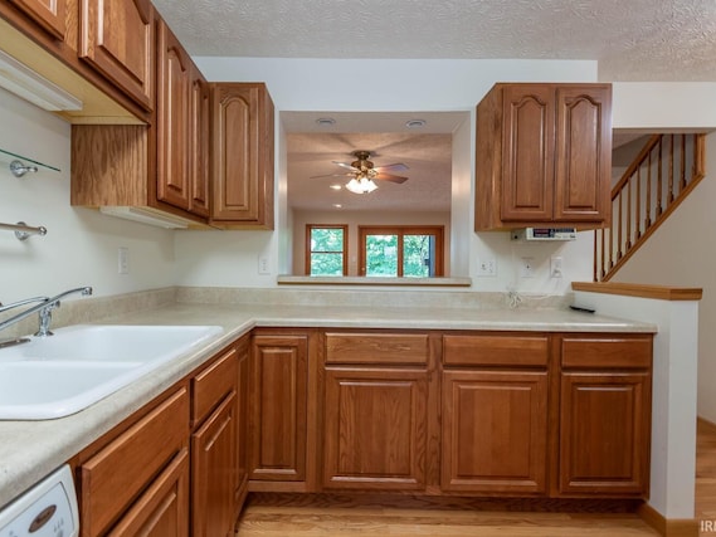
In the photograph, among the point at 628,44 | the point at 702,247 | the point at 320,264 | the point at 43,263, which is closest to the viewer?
the point at 43,263

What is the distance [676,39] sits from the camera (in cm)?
214

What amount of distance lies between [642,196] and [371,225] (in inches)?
190

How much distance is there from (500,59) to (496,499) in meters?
2.42

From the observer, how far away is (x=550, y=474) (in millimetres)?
1791

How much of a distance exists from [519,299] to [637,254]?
6.48ft

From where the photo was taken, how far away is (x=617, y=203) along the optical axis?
159 inches

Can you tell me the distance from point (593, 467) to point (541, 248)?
118 cm

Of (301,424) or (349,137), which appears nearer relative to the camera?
(301,424)

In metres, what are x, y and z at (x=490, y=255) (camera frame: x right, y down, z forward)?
(0.80, -0.08, 2.37)

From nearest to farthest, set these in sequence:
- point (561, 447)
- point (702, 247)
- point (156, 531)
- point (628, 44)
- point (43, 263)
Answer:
point (156, 531) < point (43, 263) < point (561, 447) < point (628, 44) < point (702, 247)

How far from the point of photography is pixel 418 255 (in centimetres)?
813

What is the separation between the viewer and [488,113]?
215 centimetres

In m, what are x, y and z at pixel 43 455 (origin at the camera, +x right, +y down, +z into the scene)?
(-0.43, 0.26, 0.51)

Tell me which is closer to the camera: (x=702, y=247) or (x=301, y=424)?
(x=301, y=424)

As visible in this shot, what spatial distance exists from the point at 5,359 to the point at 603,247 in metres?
4.54

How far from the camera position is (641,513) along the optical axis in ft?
6.07

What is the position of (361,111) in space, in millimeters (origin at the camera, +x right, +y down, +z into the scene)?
(19, -950, 2318)

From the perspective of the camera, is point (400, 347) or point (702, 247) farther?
point (702, 247)

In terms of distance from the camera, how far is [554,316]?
6.58 feet

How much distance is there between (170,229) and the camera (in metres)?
2.26

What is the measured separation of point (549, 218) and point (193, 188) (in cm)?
178

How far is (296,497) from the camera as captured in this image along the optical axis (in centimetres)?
187
